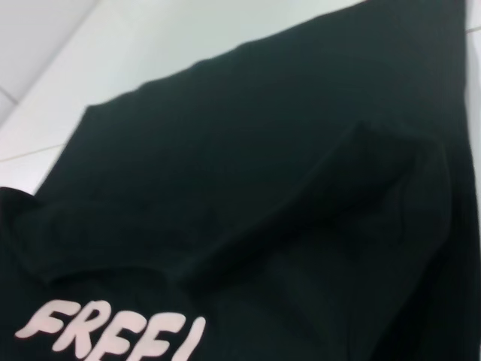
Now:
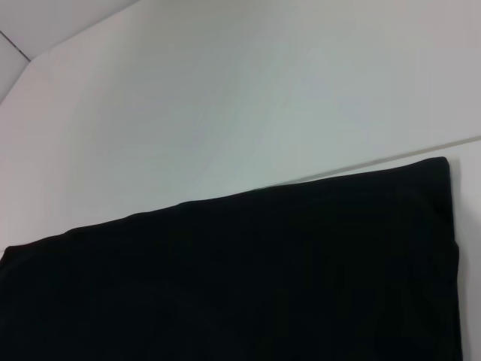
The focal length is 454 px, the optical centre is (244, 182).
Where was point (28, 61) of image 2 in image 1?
out of view
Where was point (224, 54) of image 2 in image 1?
out of view
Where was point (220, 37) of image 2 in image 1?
out of view
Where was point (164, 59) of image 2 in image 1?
out of view
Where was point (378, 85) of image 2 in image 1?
out of view
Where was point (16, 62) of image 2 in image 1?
out of view
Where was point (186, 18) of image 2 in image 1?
out of view
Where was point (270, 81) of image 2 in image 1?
out of view
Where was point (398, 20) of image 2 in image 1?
out of view
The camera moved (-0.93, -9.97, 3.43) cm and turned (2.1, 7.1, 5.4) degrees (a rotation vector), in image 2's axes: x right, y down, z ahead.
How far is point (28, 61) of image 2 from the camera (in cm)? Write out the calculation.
In image 1: out of view, so can't triangulate
Depth by eye ≈ 111.3 cm
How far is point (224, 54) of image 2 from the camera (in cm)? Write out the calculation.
In image 1: out of view, so can't triangulate
Depth by eye ≈ 62.3 cm
